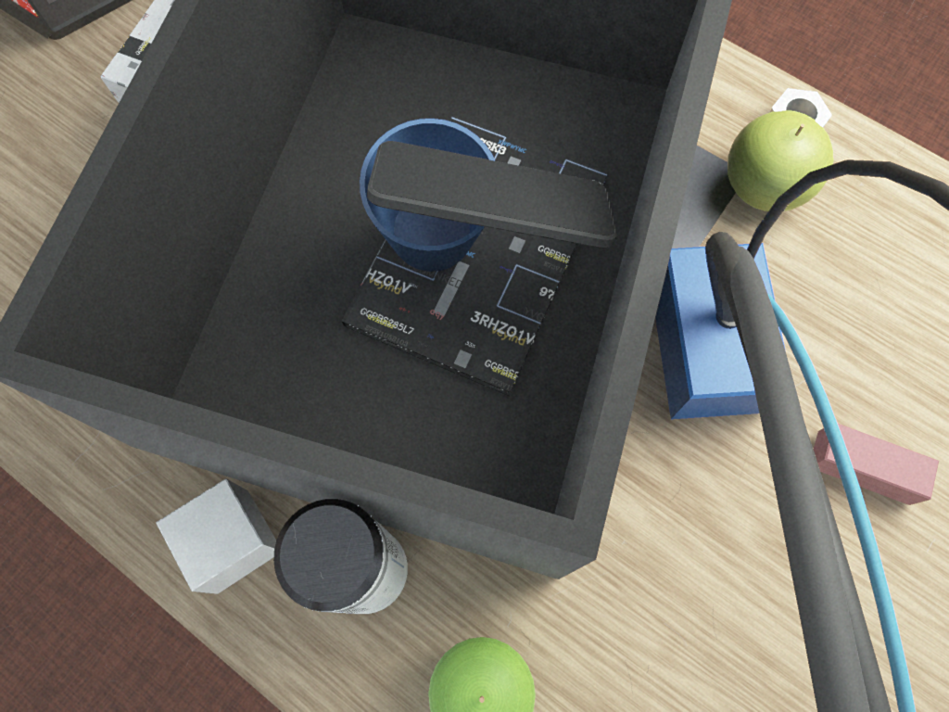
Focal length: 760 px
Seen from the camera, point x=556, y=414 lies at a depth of 20.5 inches.
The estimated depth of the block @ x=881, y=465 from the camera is 19.0 inches.
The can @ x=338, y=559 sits 14.3 inches from the camera.
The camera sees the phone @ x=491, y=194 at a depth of 17.0 inches.
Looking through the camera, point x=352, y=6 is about 24.6 inches away.
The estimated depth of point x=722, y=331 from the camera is 18.9 inches.
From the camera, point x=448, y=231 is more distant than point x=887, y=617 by 10.7 inches.
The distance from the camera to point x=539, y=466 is 20.0 inches.
